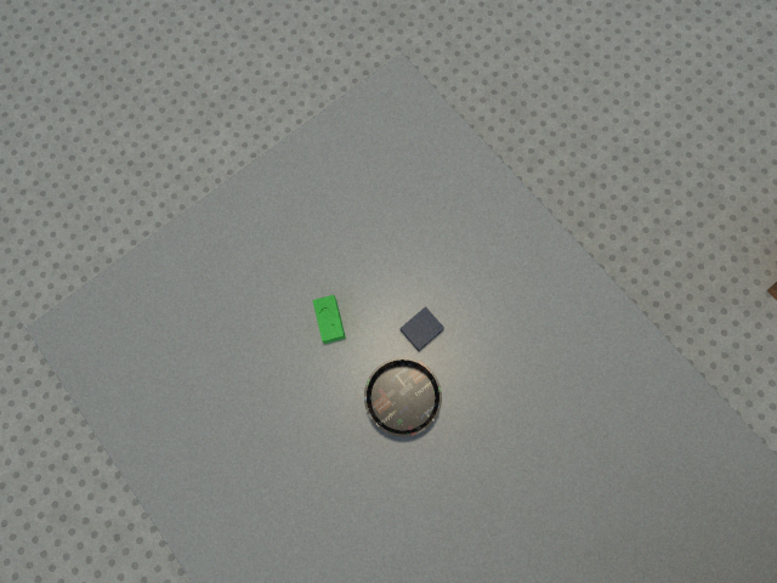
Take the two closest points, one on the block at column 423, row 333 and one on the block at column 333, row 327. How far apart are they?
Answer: 9.8 cm
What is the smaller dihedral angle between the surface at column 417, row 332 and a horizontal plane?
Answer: 0°
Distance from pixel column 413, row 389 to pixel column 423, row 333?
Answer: 9.8 cm
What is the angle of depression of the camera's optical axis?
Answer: 78°
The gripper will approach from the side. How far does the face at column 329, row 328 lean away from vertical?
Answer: 89°
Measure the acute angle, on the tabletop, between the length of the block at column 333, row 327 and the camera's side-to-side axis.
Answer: 76°
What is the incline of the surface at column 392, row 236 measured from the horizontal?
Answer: 0°
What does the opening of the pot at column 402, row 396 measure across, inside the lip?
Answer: 11.7 cm
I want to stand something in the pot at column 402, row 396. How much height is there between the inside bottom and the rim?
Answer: 7.1 cm
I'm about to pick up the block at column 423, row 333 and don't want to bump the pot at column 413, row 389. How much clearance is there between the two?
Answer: 2.4 cm
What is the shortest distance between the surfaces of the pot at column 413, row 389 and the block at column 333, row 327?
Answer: 8.3 cm
